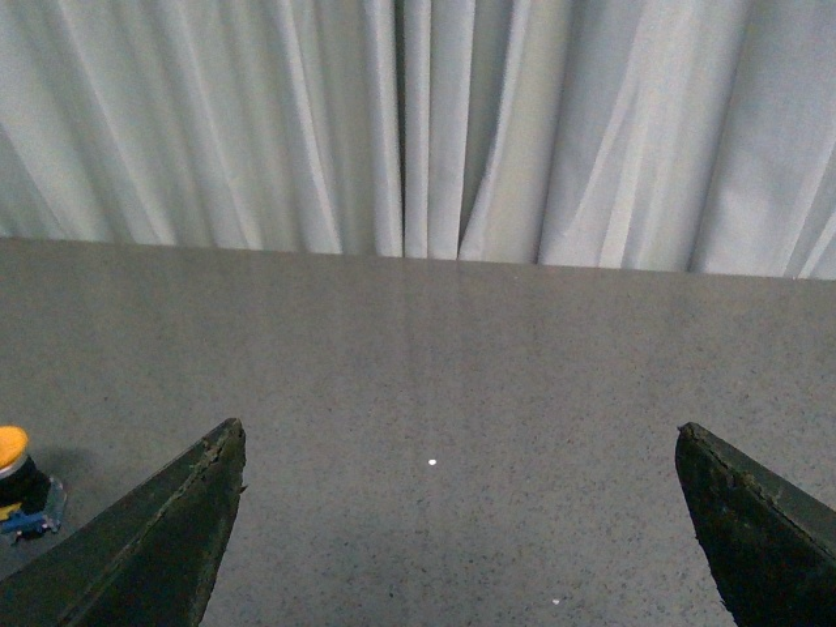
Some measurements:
Q1. If the gripper were to line up with the yellow button at (13, 436), would it shift left or right?
A1. Left.

